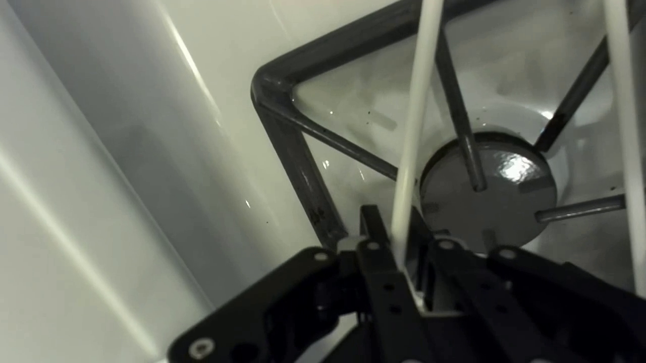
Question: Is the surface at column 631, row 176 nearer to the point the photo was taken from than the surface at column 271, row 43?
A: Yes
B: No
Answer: A

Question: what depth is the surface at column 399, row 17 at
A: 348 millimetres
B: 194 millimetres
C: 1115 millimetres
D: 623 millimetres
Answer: B

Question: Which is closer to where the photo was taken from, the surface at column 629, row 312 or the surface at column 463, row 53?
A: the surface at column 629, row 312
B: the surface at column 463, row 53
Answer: A

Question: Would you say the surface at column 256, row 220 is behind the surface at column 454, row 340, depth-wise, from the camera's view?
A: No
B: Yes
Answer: B

